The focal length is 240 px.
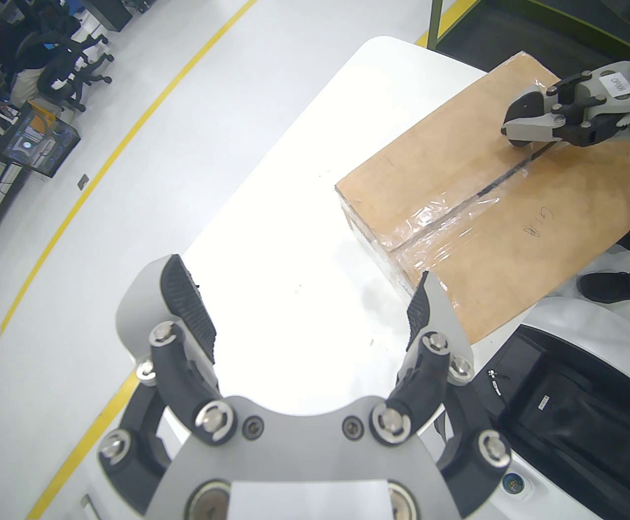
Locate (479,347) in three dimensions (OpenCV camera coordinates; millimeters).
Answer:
(282, 140, 373)

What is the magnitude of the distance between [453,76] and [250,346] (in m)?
0.700

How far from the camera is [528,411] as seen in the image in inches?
23.54

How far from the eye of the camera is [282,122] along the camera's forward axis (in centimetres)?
134.5

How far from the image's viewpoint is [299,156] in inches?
20.77

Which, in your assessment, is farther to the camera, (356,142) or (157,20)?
(157,20)

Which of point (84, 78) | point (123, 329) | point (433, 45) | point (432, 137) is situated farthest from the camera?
point (84, 78)

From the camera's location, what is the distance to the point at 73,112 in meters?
2.080

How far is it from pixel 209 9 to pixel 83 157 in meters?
1.659

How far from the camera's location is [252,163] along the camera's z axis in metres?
1.343

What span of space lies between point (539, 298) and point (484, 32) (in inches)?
36.16

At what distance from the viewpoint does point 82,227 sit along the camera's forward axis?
1.676 m

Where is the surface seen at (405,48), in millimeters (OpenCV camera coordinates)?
(227, -489, 507)

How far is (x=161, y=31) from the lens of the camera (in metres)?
1.970

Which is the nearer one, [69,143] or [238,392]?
[238,392]

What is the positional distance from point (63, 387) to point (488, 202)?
7.710 feet

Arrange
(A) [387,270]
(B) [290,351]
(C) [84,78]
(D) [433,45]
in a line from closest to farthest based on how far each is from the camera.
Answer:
(A) [387,270] → (B) [290,351] → (D) [433,45] → (C) [84,78]

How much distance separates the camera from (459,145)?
27.4cm

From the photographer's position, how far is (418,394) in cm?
6.8

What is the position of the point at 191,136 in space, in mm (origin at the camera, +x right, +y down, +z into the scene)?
(-772, -841, 1537)

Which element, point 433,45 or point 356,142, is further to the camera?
point 433,45

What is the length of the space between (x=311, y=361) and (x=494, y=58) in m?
0.972

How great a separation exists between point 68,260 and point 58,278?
16.1cm
